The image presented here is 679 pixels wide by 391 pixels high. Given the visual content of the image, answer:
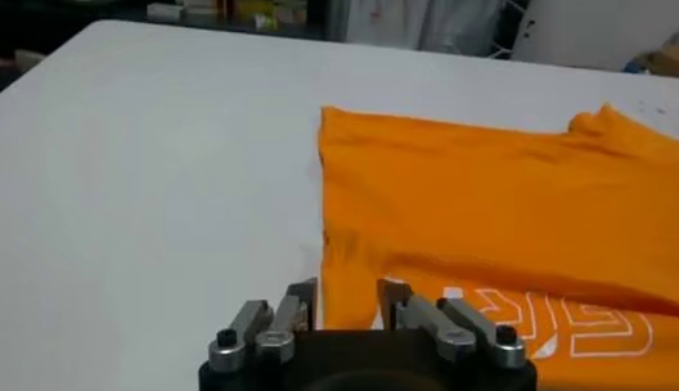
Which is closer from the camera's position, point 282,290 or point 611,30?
point 282,290

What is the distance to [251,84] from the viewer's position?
0.529 m

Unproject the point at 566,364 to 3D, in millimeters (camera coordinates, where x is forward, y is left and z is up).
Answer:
(267, -143, -106)

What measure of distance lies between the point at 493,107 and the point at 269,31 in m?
1.329

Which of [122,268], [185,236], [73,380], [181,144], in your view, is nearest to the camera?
[73,380]

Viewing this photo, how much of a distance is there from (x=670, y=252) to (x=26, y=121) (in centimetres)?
60.6

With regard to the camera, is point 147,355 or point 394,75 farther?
point 394,75

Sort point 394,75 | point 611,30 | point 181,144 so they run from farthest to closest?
point 611,30 > point 394,75 > point 181,144

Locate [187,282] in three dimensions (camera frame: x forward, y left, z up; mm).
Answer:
(282, 103, -58)

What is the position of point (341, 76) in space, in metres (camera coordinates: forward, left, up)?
(0.581, -0.002, 0.164)

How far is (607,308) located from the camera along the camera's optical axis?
312mm

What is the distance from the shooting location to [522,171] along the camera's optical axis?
17.37 inches

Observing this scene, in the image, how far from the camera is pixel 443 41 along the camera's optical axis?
2057 millimetres

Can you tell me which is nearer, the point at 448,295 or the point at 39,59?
the point at 448,295

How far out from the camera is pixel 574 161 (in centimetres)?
47.2

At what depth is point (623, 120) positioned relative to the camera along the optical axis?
1.782 feet

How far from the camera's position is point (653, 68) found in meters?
2.063

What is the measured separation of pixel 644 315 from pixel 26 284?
0.426 meters

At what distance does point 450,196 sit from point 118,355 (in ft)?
0.952

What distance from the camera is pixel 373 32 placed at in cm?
165.7

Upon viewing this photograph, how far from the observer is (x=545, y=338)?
282mm

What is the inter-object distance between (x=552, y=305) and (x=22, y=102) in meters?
0.532

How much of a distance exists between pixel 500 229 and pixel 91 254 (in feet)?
1.045
